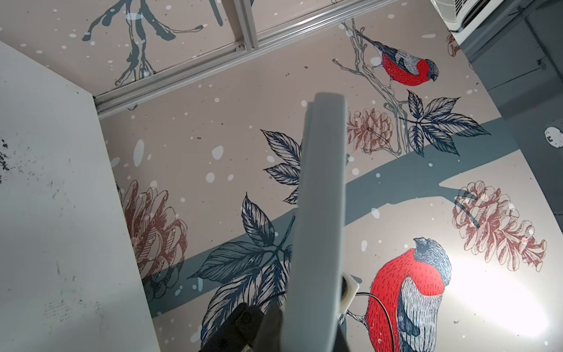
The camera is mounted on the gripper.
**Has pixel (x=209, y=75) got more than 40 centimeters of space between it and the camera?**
yes

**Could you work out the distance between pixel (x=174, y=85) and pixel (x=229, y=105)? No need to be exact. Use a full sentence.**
The vector from pixel (x=174, y=85) to pixel (x=229, y=105) has a length of 16 centimeters.

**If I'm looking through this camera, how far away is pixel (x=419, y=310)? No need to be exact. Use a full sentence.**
The estimated depth of pixel (x=419, y=310) from the camera is 71 centimeters.

